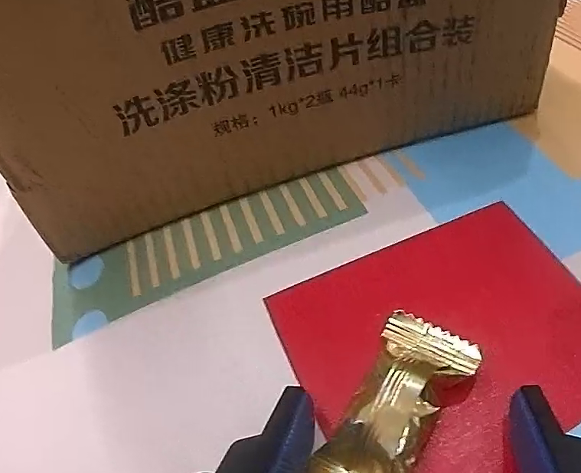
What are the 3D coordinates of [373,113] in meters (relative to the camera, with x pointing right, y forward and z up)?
(0.031, 0.180, 0.049)

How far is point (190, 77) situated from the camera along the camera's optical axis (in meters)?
0.15

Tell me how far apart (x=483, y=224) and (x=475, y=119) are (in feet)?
0.20

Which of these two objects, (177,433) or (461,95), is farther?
(461,95)

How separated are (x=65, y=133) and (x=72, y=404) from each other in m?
0.09

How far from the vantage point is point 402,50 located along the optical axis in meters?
0.16

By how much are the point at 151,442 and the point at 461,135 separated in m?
0.17

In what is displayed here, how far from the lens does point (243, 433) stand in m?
0.13

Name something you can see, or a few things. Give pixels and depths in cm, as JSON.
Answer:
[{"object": "cardboard box", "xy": [263, 8], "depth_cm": 13.8}, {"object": "gold candy", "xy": [398, 418], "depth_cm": 10.8}]

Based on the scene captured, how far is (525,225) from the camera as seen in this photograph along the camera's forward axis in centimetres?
15.5

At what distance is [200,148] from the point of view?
0.17 metres

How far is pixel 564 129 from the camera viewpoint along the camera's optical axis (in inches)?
7.49

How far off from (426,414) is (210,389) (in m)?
0.07

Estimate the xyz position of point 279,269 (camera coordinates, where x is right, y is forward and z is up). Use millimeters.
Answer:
(-4, 165, -11)

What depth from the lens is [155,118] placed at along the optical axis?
15.6 centimetres

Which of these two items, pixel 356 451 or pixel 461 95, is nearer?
pixel 356 451

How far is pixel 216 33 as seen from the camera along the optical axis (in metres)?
0.14

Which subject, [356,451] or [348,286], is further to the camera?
[348,286]
